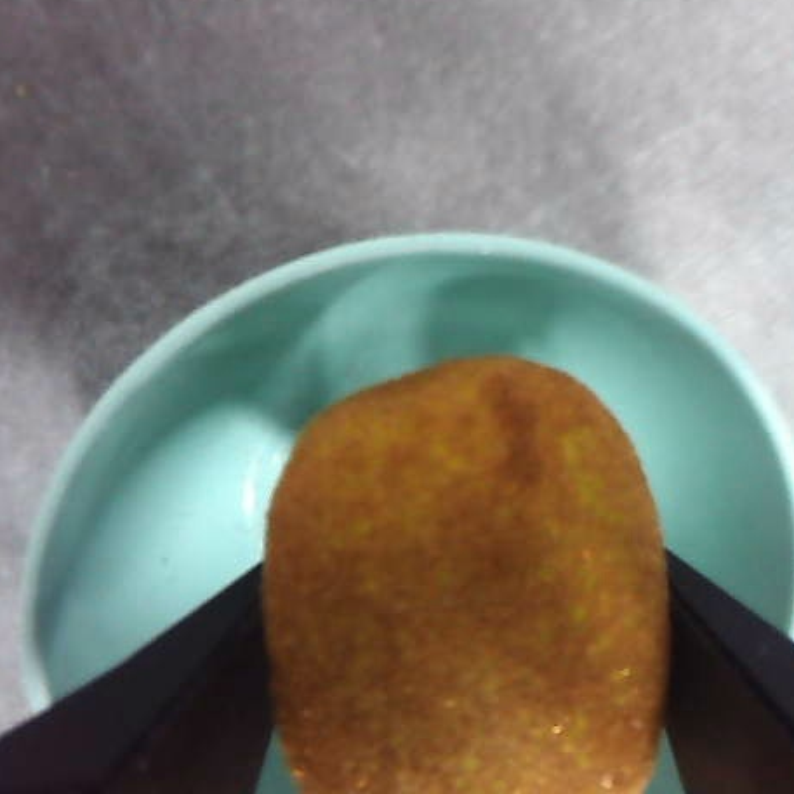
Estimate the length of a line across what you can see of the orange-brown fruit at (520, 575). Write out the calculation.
Actual size ≈ 5.2 cm
Edge pixels: (266, 575), (664, 575)
Size in pixels = 664 - 266 = 398 px
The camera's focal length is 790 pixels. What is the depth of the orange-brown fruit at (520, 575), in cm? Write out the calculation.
Depth = focal length * actual size / size in pixels = 790 * 5.2 / 398 = 10.3 cm
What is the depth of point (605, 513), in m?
0.101
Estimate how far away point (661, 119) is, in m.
0.166
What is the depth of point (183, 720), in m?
0.082
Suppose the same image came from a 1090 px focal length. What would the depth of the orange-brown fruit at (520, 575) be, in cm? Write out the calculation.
Depth = focal length * actual size / size in pixels = 1090 * 5.2 / 398 = 14.2 cm
